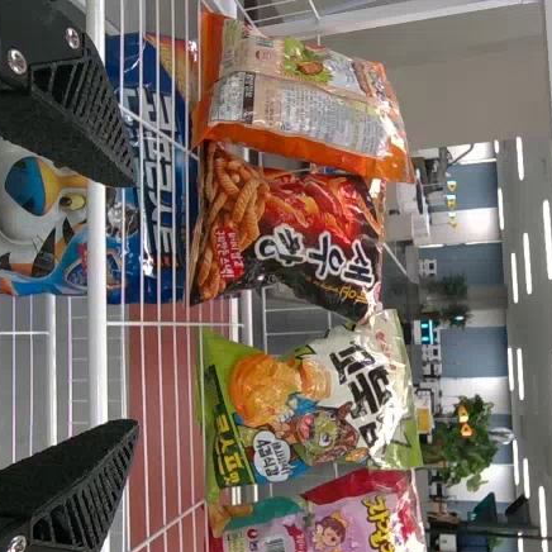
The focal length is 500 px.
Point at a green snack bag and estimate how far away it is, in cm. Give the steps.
Position in the image: (334, 401)
Edges: (206, 415), (412, 389)
Size in the image = √((412 - 206)² + (415 - 389)²) = 208 px
Actual size ≈ 21.1 cm
Depth = focal length × actual size / size in the image = 500 × 21.1 / 208 = 50.7 cm
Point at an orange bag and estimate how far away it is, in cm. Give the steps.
Position in the image: (288, 98)
Edges: (201, 78), (399, 114)
Size in the image = √((399 - 201)² + (114 - 78)²) = 201 px
Actual size ≈ 20.6 cm
Depth = focal length × actual size / size in the image = 500 × 20.6 / 201 = 51.2 cm
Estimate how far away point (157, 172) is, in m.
0.496
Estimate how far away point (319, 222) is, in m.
0.477
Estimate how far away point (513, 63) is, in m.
1.679
